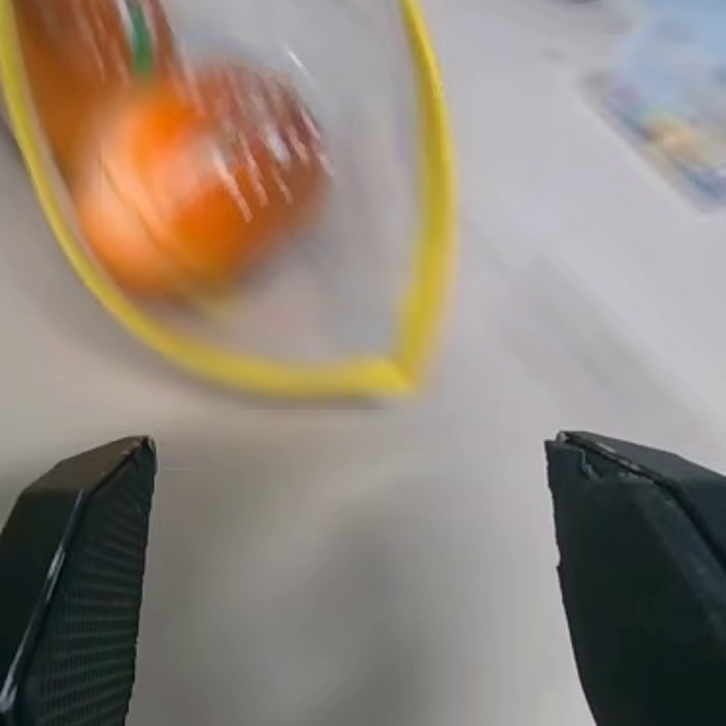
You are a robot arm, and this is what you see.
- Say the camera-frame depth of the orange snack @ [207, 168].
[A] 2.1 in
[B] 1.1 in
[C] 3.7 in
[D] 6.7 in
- D
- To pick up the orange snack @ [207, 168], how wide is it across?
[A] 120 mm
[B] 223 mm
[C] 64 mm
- C
